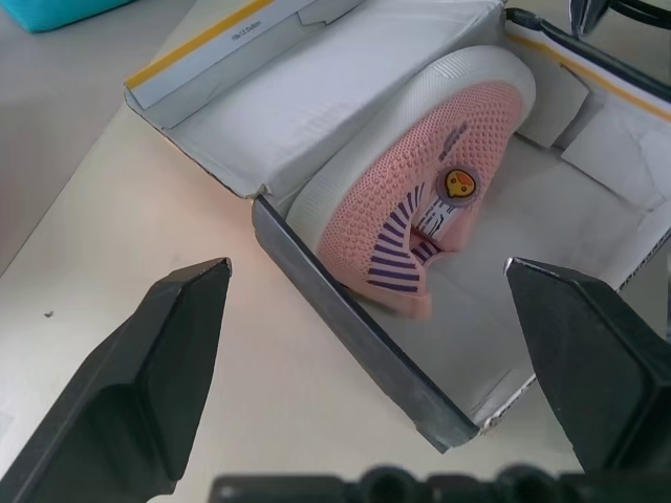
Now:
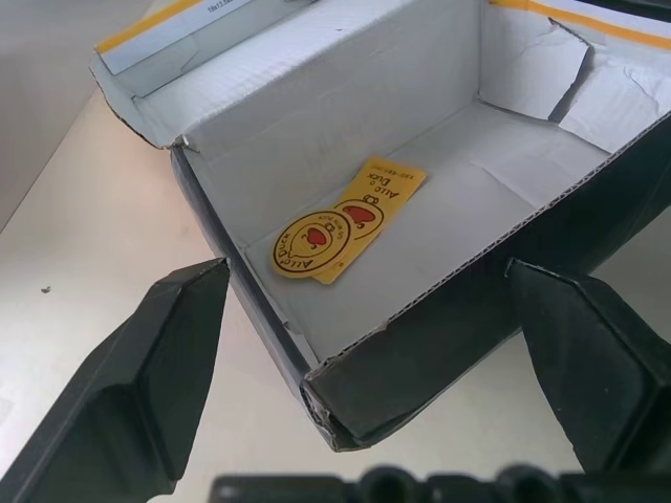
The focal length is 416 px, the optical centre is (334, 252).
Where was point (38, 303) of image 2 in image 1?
[39, 326]
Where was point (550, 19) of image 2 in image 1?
moved
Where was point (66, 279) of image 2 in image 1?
[67, 303]
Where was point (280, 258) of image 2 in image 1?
moved
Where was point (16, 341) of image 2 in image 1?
[19, 360]
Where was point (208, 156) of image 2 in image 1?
moved
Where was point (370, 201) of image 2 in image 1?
moved
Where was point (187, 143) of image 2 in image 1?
moved
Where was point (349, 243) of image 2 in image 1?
moved
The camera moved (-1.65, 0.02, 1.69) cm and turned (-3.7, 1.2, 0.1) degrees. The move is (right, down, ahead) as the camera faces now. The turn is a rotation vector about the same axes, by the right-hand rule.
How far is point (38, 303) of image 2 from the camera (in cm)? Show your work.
Match in image 1: (39, 326)
Lens distortion: small
Without the rotation = (39, 326) rotated by (3.7, -1.2, -0.1) degrees = (29, 300)
Disparity in x = 29 - 38 = -9 px, too small to triangulate
Depth ≈ 20.1 cm
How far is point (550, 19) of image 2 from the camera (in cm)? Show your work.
Match in image 1: it moved, so can't triangulate
Depth ≈ 19.4 cm
